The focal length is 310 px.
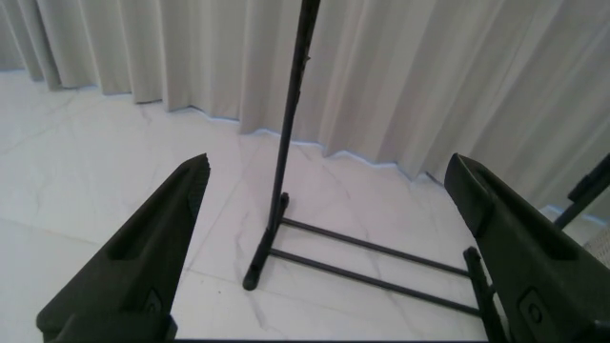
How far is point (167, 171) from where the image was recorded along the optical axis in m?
1.145

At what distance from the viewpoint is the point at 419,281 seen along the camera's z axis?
1001 millimetres

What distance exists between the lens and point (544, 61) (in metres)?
1.123

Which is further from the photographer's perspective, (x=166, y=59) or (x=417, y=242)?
(x=166, y=59)

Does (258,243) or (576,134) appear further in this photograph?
(576,134)

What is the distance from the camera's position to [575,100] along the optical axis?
46.52 inches

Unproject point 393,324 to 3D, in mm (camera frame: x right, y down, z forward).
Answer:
(251, 424, 867)

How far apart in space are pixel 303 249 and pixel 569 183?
122.8 centimetres

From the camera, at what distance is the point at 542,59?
1.117 m

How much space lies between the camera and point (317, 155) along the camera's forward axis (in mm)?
1443

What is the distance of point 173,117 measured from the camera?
1451 mm

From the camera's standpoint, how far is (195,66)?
138.4 centimetres

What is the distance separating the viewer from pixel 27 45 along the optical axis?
1369 millimetres

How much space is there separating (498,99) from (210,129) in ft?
3.990

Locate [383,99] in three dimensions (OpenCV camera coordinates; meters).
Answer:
(0.339, -0.315, 1.310)

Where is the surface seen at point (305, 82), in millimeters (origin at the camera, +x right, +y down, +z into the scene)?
(7, -386, 1306)

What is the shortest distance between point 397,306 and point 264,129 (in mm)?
967

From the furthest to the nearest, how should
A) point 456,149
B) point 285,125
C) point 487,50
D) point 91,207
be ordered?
1. point 456,149
2. point 487,50
3. point 91,207
4. point 285,125

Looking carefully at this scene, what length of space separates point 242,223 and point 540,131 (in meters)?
1.249

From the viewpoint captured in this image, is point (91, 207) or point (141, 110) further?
point (141, 110)

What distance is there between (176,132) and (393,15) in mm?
1009

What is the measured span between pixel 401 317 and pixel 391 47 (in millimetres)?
962

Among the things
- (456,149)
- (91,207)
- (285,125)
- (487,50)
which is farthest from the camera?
(456,149)
